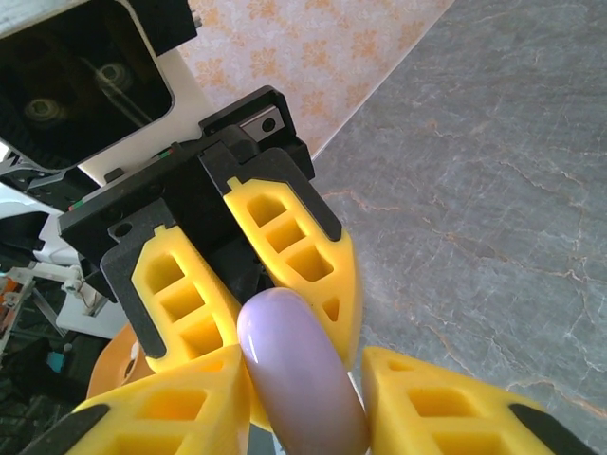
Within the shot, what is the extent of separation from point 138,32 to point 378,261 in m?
0.43

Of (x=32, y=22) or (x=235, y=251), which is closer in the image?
(x=32, y=22)

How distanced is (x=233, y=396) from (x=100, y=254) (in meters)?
0.09

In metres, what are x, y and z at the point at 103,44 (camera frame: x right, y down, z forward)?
(-0.046, -0.041, 0.083)

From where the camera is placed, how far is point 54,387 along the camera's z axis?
8.749 feet

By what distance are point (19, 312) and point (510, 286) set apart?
4.00 m

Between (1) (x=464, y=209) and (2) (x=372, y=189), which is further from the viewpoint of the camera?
(2) (x=372, y=189)

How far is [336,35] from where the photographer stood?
65.7cm

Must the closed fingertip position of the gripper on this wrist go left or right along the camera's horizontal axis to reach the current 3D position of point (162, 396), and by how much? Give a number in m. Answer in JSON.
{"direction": "left", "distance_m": 0.027}

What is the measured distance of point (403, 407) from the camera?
0.205 ft

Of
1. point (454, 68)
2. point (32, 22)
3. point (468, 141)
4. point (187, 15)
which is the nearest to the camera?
point (32, 22)

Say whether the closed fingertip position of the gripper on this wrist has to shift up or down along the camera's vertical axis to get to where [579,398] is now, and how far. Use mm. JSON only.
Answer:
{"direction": "down", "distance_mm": 99}

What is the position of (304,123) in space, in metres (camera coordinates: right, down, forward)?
(-0.005, -0.203, 0.746)

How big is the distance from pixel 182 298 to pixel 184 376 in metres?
0.04

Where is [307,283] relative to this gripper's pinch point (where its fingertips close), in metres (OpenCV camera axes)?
(0.000, -0.018, 0.012)

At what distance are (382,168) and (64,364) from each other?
125.41 inches

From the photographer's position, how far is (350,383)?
3.25 inches

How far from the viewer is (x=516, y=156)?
1.322 feet

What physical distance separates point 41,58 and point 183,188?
5.9cm

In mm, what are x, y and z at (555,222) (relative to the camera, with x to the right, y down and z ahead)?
(234, -2, 346)

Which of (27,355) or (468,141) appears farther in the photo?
(27,355)

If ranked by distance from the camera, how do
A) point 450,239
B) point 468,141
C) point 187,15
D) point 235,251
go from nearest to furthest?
point 187,15 < point 235,251 < point 450,239 < point 468,141

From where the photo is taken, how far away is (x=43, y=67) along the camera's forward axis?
80mm

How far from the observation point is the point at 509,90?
445mm

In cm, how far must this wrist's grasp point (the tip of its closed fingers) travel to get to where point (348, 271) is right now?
2.8

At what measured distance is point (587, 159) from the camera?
349 mm

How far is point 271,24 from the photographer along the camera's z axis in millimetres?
618
